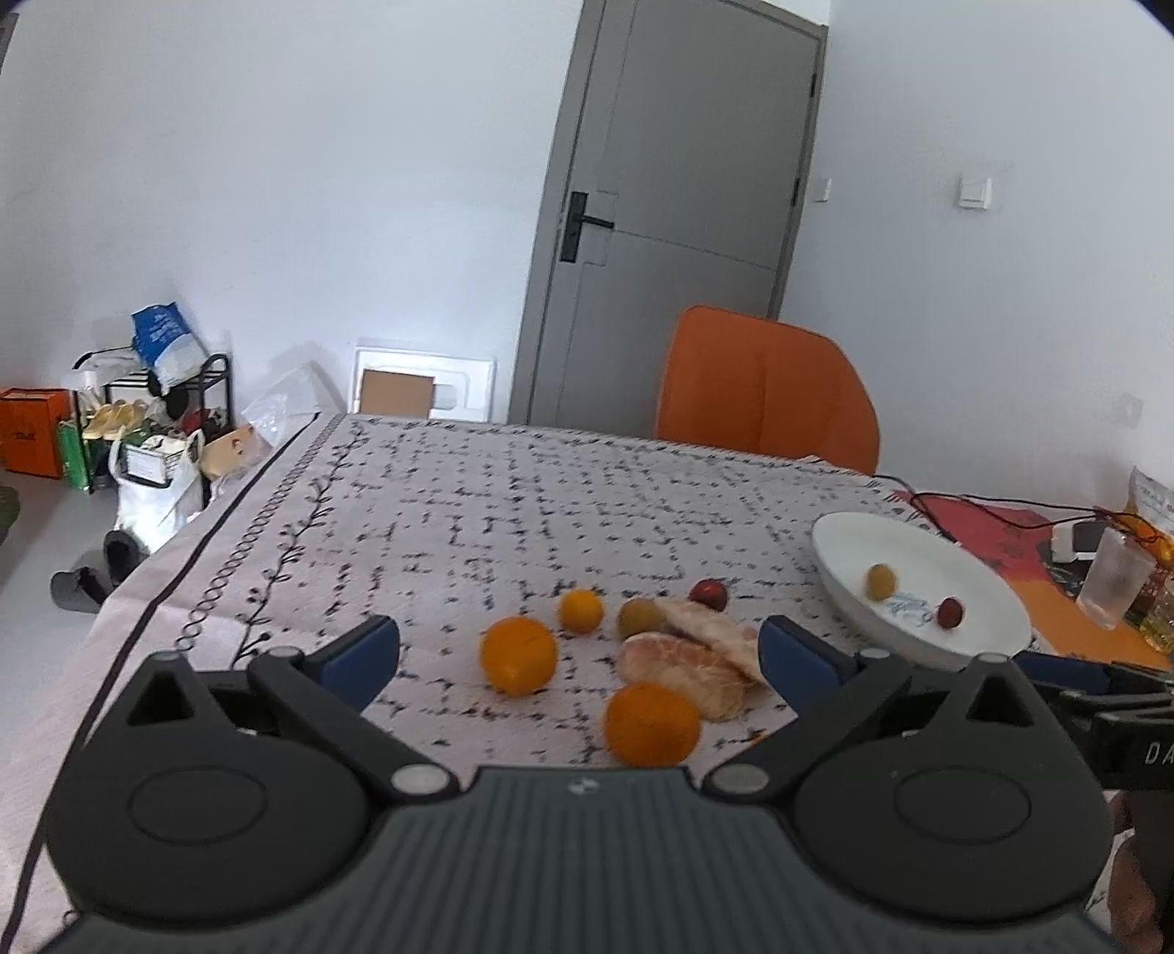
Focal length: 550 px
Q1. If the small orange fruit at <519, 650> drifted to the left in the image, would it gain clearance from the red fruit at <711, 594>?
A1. yes

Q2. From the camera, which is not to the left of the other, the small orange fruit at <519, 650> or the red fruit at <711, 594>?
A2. the red fruit

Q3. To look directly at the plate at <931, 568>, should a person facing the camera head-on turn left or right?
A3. left

